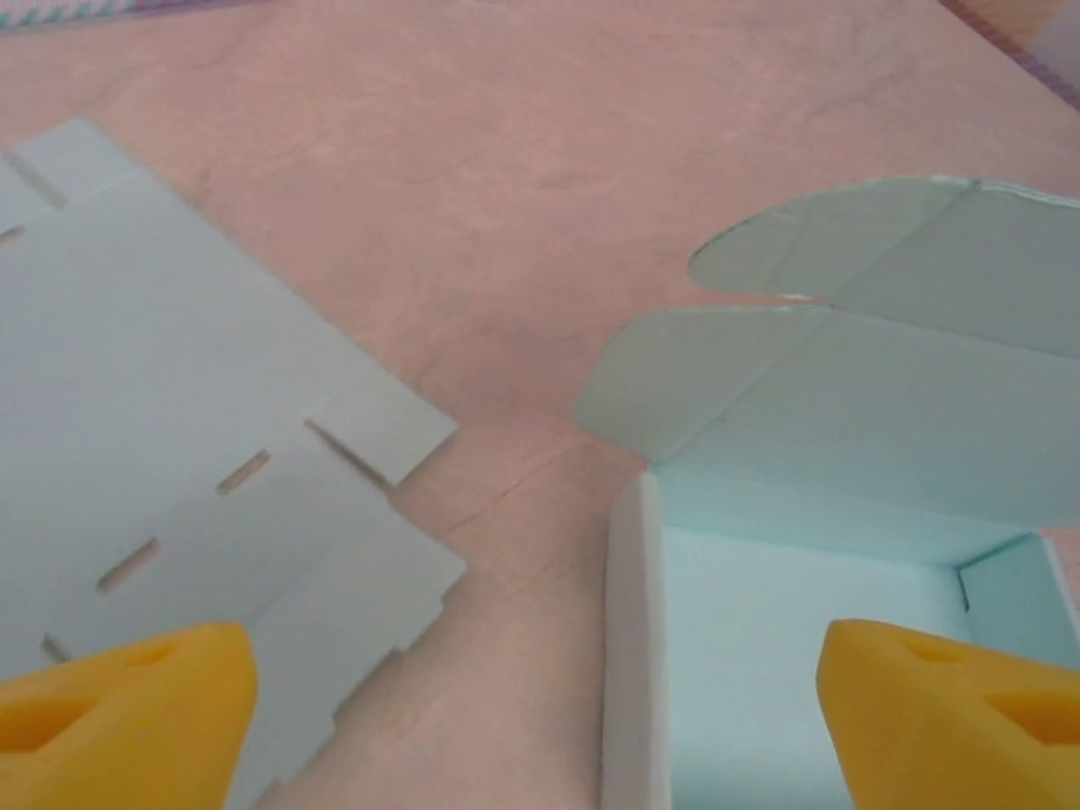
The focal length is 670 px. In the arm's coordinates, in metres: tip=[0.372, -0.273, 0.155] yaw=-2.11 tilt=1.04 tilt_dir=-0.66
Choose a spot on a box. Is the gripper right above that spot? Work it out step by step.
Box: at (795, 589)
Where the gripper would land: (448, 754)
Error right in the image ≈ 0.128 m
Error up in the image ≈ 0.057 m
Image right, in the arm's axes = (cos(yaw), sin(yaw)) = (cos(-2.11), sin(-2.11)) = (-0.513, -0.858)
Image up, in the arm's axes = (-sin(yaw), cos(yaw)) = (0.858, -0.513)
Move = error right * image right + error up * image up = 0.128 * (-0.513, -0.858) + 0.057 * (0.858, -0.513) = (-0.017, -0.139) m
Target = tip + move = (0.372, -0.273) + (-0.017, -0.139) = (0.355, -0.412) m
Length of the move = sqrt((-0.017)^2 + (-0.139)^2) = 0.140 m
Lined up (within 0.02 m)? 0.140 >= 0.02, so no
